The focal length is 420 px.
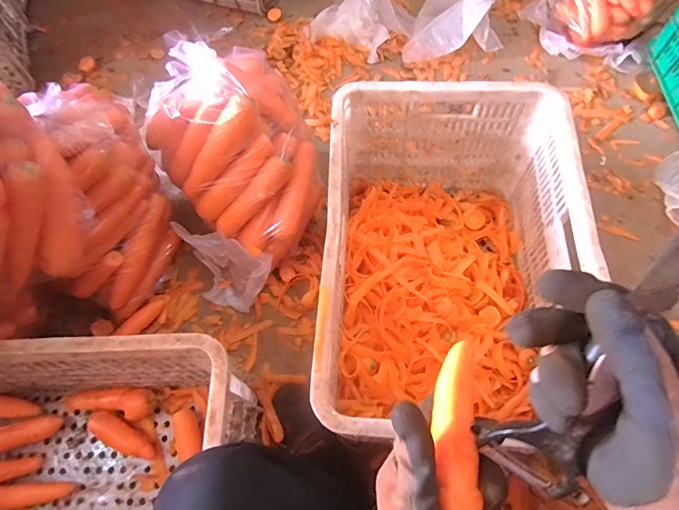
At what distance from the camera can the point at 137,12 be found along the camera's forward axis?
1.17 m

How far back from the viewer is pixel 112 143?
24.64 inches

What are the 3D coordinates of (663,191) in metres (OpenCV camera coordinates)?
(0.669, -0.130, 0.871)

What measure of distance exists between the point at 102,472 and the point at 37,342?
0.29 metres

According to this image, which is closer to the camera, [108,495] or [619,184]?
[108,495]

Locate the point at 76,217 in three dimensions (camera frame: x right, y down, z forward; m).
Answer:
(-0.359, -0.052, 0.576)

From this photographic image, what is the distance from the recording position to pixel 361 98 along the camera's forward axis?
0.69 metres

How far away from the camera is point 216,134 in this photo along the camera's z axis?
2.243 feet

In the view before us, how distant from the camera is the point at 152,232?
73.8 cm

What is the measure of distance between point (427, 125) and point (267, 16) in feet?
2.26

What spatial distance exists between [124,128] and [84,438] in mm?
506

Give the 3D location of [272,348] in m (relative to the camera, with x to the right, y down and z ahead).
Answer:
(-0.123, 0.172, 0.772)

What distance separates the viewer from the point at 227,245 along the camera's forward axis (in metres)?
0.75

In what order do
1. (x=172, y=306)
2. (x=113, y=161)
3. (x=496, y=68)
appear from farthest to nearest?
(x=496, y=68) > (x=172, y=306) > (x=113, y=161)

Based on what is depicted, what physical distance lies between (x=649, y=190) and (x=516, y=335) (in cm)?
86.5

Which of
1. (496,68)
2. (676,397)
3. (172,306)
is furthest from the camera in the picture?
(496,68)

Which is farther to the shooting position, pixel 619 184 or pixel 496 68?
pixel 496 68

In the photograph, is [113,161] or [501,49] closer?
[113,161]

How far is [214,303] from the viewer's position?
2.614ft

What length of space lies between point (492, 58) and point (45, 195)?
1.02m

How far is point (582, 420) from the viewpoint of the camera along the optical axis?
0.779 ft

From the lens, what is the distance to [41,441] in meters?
0.69

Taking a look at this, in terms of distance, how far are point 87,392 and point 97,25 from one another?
992 millimetres
